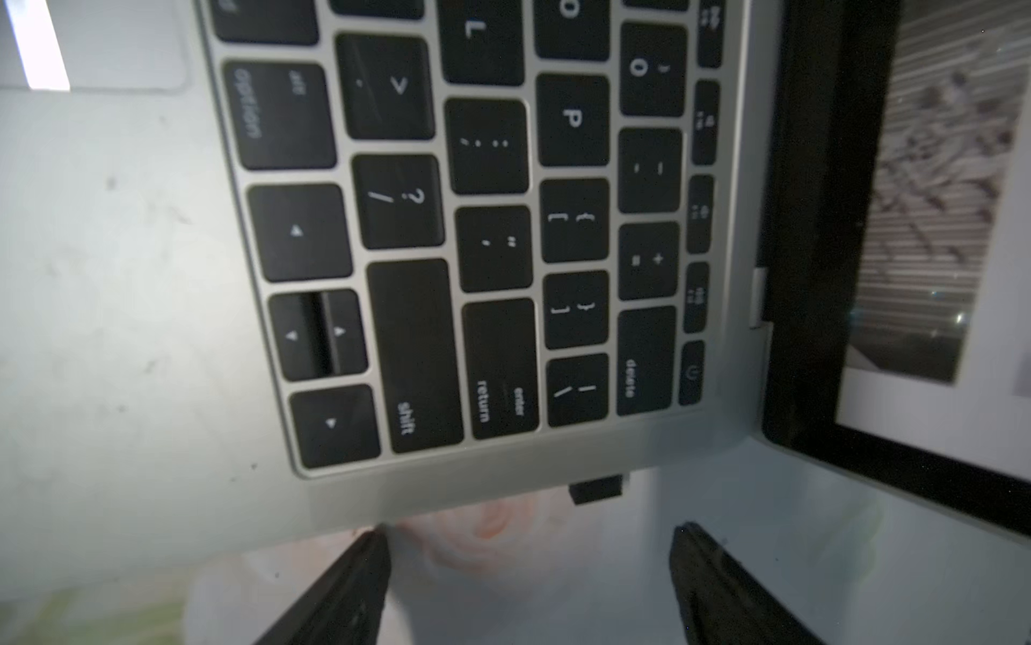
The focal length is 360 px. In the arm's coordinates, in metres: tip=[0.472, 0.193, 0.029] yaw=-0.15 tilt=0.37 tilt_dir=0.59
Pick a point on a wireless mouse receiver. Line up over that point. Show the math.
Wireless mouse receiver: pixel (596, 488)
Spot straight below the gripper: (511, 510)
Gap right in the image ≈ 0.026 m
Gap up in the image ≈ 0.005 m
Image right, in the arm's axes = (cos(yaw), sin(yaw)) = (cos(-0.15), sin(-0.15)) = (0.989, -0.149)
Image up, in the arm's axes = (-sin(yaw), cos(yaw)) = (0.149, 0.989)
Move = gap right · image right + gap up · image up = 0.026 · (0.989, -0.149) + 0.005 · (0.149, 0.989) = (0.026, 0.001) m
Goal = tip + move = (0.472, 0.193) + (0.026, 0.001) = (0.498, 0.194) m
Length of the move = √(0.026² + 0.001²) = 0.026 m
Already lined up (within 0.02 m)? 0.026 ≥ 0.02, so no
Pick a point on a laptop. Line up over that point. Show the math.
Laptop: pixel (167, 280)
Spot straight below the gripper: (511, 510)
Gap right in the image ≈ -0.069 m
Gap up in the image ≈ 0.064 m
Image right, in the arm's axes = (cos(yaw), sin(yaw)) = (cos(-0.15), sin(-0.15)) = (0.989, -0.149)
Image up, in the arm's axes = (-sin(yaw), cos(yaw)) = (0.149, 0.989)
Move = gap right · image right + gap up · image up = -0.069 · (0.989, -0.149) + 0.064 · (0.149, 0.989) = (-0.059, 0.074) m
Goal = tip + move = (0.472, 0.193) + (-0.059, 0.074) = (0.413, 0.267) m
Length of the move = √((-0.059)² + 0.074²) = 0.095 m
Already lined up (within 0.02 m)? 0.095 ≥ 0.02, so no
